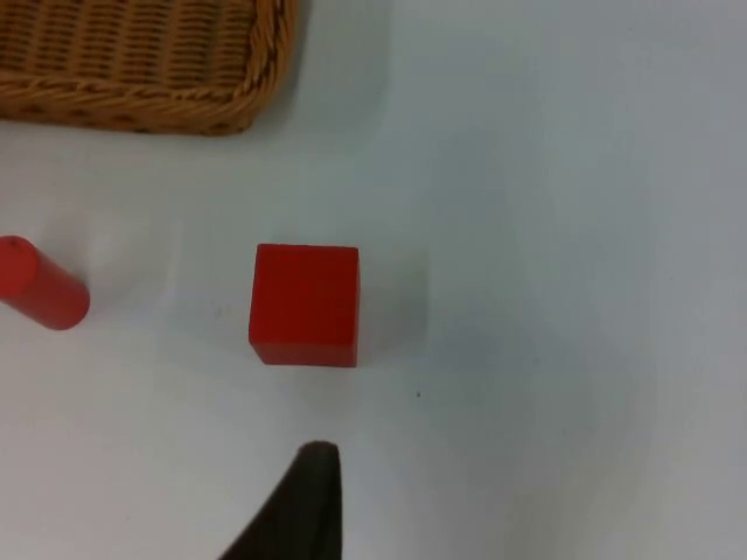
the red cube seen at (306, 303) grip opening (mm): 49
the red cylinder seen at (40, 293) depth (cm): 32.7
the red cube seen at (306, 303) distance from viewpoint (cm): 32.2
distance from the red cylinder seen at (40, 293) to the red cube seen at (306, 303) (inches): 4.8
